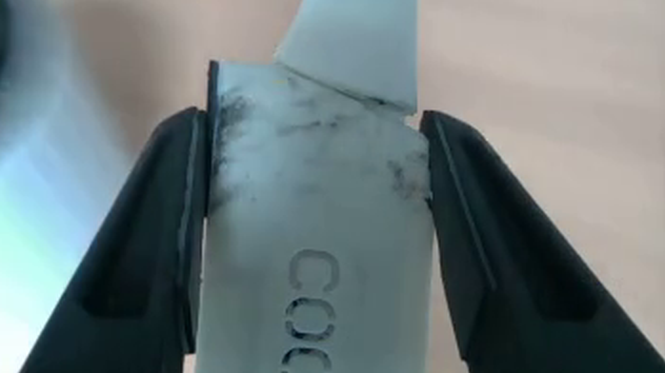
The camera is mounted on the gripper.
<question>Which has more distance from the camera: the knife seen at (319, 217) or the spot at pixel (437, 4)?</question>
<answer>spot at pixel (437, 4)</answer>
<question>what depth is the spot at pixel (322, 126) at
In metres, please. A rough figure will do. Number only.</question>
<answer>0.13</answer>
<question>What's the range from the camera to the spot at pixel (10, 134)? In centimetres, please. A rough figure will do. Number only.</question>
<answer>23</answer>
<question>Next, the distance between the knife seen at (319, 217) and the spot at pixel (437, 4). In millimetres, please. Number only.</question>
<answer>447</answer>
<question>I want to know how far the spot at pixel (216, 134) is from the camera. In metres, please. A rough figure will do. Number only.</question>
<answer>0.13</answer>
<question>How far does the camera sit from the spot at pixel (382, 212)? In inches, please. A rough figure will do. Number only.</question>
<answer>5</answer>
